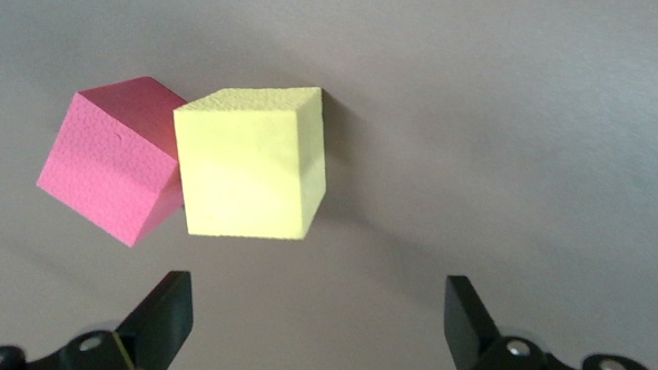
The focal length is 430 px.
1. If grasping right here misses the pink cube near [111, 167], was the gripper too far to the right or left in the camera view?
right
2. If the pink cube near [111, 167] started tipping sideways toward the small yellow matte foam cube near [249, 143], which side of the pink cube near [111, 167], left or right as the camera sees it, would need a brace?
right
